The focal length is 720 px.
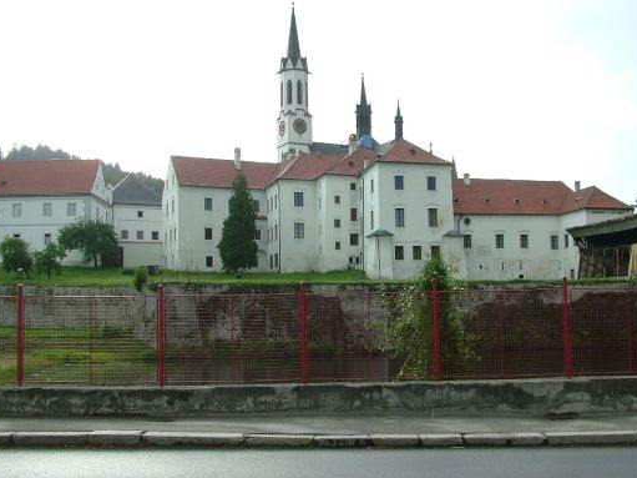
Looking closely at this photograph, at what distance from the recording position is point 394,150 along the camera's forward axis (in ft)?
231

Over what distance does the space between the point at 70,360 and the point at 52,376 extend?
0.49m

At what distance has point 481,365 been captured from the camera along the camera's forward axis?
1512 cm

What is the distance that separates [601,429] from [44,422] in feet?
29.7

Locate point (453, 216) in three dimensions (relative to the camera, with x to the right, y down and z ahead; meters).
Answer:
(13.67, -2.28, 72.21)

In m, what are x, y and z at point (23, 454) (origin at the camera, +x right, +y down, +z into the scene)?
(-4.12, 3.01, 10.05)

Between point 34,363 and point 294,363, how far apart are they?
17.0 feet

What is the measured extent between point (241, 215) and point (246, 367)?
5508 cm

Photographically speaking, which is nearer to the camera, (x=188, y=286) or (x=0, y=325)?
(x=0, y=325)

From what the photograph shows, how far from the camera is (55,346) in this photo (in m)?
15.2

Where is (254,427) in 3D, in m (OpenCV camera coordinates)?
(-1.02, 3.02, 11.44)

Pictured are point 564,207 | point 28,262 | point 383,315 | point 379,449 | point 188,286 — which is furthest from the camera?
point 564,207

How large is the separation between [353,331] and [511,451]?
916 cm

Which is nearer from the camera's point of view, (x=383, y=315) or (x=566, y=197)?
(x=383, y=315)

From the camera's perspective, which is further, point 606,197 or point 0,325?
point 606,197

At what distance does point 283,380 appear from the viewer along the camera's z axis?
13.5 metres

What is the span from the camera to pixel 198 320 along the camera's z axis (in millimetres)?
16312

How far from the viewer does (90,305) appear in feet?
46.5

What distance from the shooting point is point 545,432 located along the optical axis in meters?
10.8

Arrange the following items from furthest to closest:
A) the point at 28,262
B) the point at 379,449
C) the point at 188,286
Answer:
the point at 28,262 > the point at 188,286 > the point at 379,449

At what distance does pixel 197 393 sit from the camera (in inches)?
497

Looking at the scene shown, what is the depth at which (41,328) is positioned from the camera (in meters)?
15.0

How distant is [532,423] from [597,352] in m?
3.34
